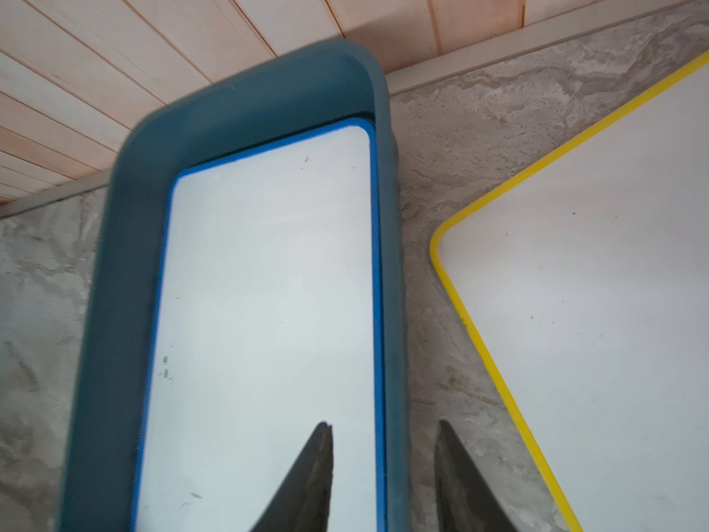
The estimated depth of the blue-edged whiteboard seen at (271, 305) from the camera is 19.1 cm.
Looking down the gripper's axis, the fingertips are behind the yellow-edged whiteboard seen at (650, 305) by 7.6 cm.
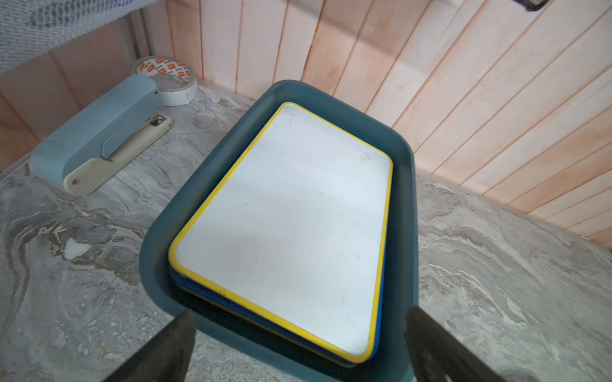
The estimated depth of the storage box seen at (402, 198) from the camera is 30.2 cm.
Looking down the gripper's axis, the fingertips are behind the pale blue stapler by 17.0 cm.
